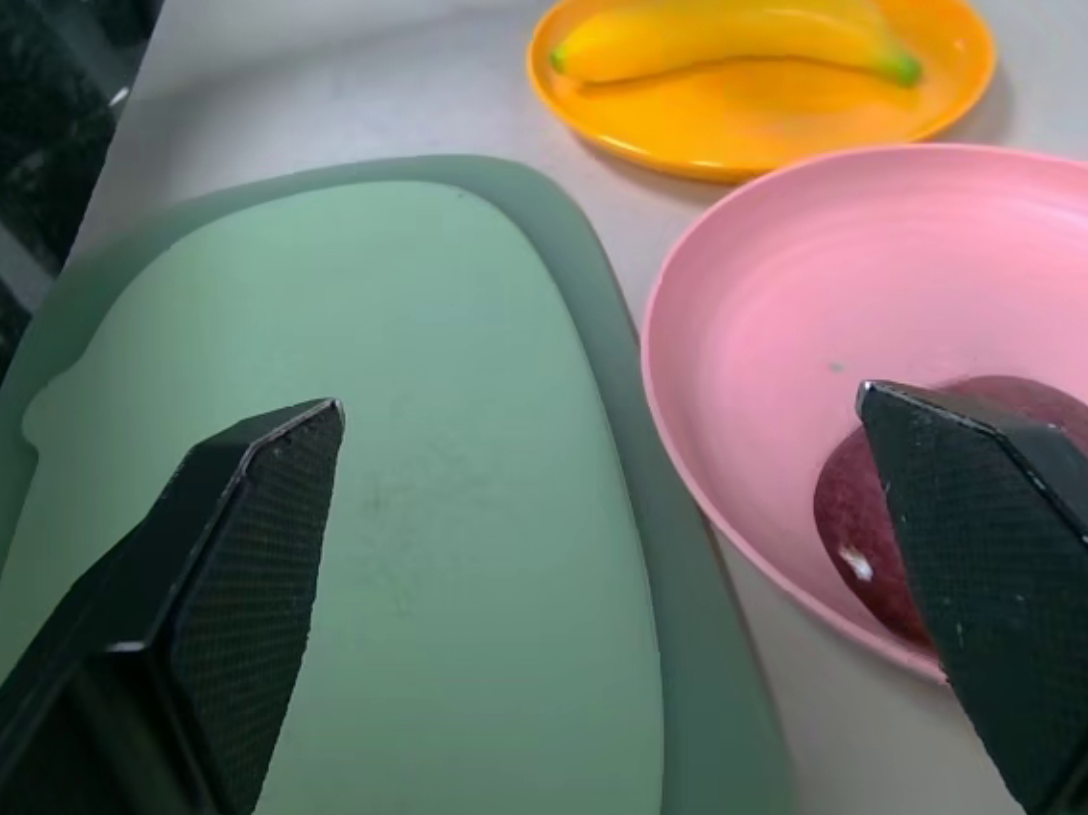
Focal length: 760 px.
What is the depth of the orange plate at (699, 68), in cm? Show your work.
Real span ≈ 20.1 cm
Endpoints: (547, 103), (971, 8)
Apparent span = sqrt((971 - 547)^2 + (103 - 8)^2) = 435 px
Distance = focal length * real span / apparent span = 760 * 20.1 / 435 = 35.1 cm
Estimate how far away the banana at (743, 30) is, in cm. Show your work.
Real span ≈ 14.7 cm
Endpoints: (576, 28), (891, 32)
Apparent span = sqrt((891 - 576)^2 + (32 - 28)^2) = 315 px
Distance = focal length * real span / apparent span = 760 * 14.7 / 315 = 35.5 cm
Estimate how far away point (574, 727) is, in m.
0.176
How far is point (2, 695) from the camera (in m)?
0.055
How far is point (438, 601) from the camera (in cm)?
20.1
